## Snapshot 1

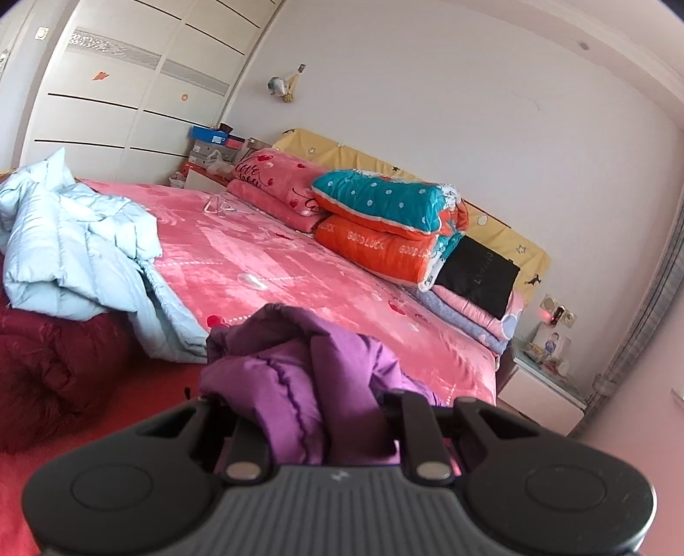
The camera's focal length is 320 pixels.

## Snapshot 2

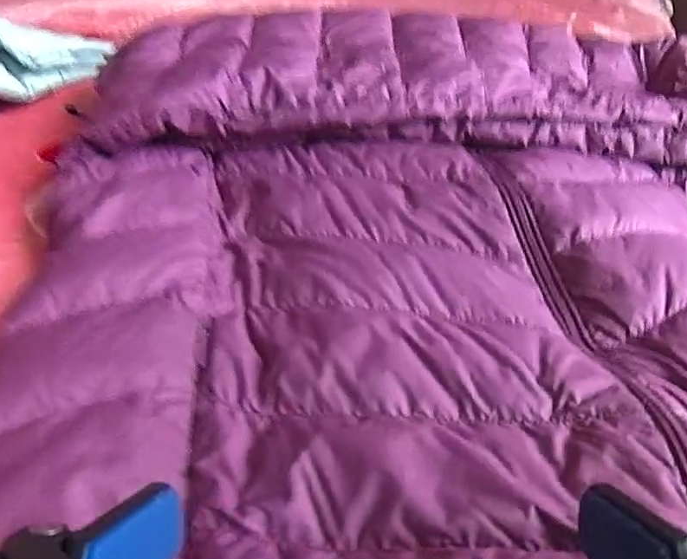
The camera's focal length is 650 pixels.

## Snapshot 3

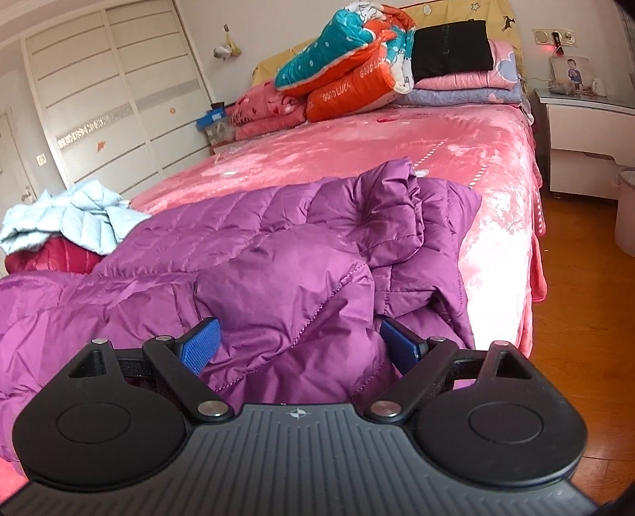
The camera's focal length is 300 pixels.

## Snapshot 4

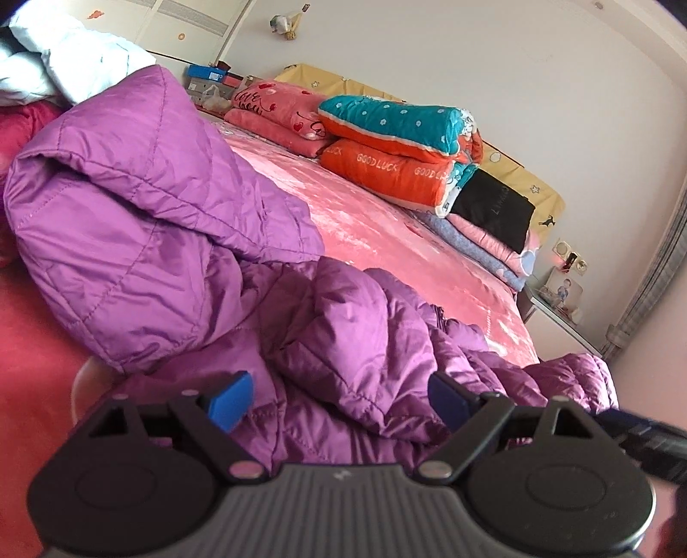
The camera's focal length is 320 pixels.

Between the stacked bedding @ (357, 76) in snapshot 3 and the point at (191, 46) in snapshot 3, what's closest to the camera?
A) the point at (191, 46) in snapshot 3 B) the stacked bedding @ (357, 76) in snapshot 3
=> B)
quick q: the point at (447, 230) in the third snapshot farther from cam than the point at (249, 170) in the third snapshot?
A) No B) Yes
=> A)
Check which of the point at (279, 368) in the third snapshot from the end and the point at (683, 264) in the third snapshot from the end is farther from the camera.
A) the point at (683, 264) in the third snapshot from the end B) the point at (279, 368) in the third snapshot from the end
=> A)
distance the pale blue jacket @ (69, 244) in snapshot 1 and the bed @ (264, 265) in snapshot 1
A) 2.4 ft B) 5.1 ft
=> A)
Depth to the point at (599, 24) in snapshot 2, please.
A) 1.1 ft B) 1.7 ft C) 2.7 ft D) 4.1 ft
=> C)
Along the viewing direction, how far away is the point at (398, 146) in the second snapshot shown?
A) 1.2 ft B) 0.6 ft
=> A)
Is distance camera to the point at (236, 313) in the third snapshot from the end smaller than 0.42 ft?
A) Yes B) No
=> B)
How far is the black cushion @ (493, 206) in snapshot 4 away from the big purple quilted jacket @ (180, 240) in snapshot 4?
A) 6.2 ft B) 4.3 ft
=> B)
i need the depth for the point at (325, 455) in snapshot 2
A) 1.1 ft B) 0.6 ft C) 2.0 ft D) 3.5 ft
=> B)
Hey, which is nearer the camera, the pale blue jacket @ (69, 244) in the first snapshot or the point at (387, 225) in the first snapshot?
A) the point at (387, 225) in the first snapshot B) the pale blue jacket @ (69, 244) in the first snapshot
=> B)
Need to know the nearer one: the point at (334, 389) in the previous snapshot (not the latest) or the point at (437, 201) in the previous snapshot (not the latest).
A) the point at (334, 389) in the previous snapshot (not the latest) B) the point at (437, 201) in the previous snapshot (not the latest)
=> A)
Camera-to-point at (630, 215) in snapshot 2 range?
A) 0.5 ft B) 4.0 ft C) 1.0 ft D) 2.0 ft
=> C)
